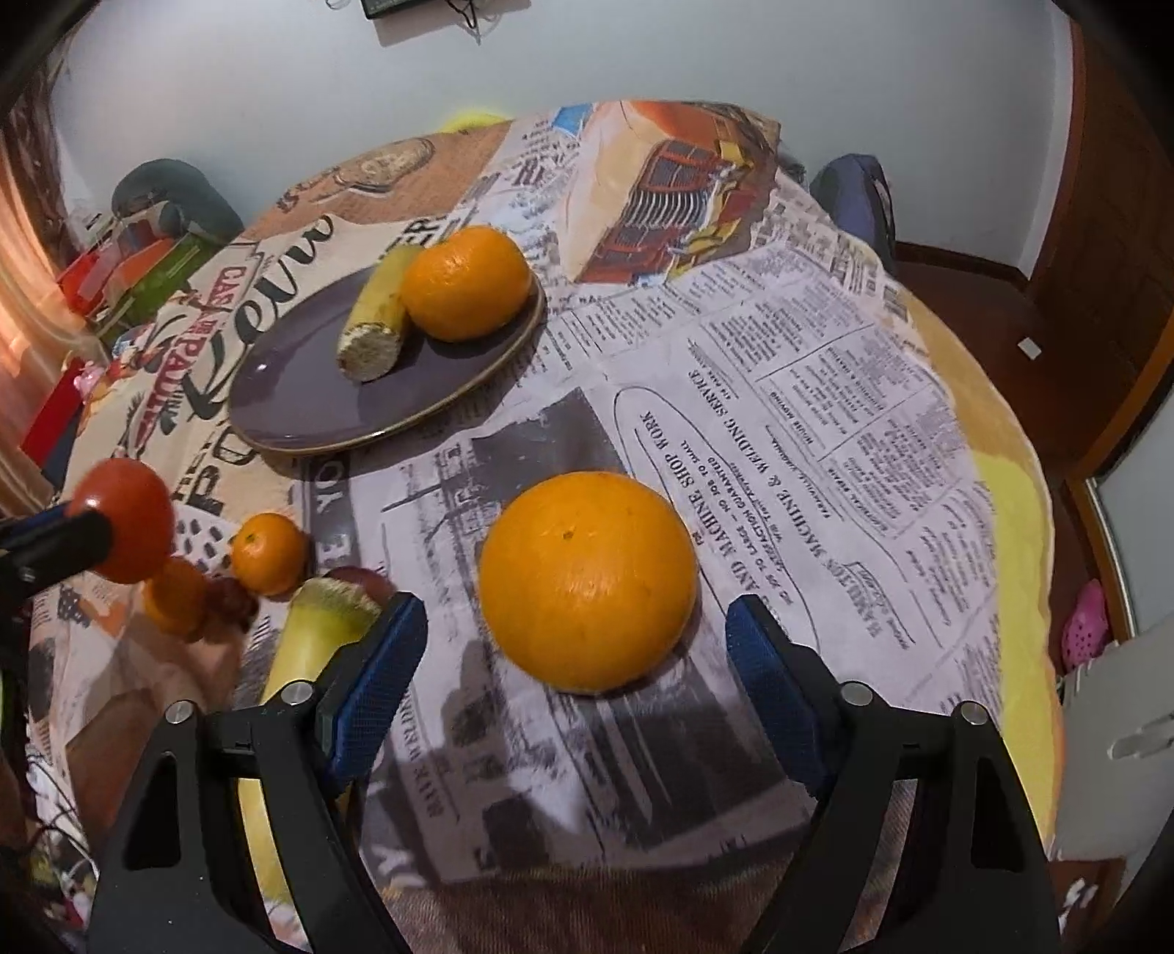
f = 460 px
Q1. Which is the far one, the large orange located at (588,564) or the plate located at (291,402)? Answer in a sentence.
A1. I think the plate.

Q2. How far does the plate located at (291,402) sit from the large orange located at (588,564) in millimetres? No need to be exact. Tell me briefly.
A2. Looks like 205 millimetres.

Q3. What's the minimum gripper opening that fits around the large orange located at (588,564) in millimetres? No need to be exact. Answer in a sentence.
A3. I'd say 59 millimetres.

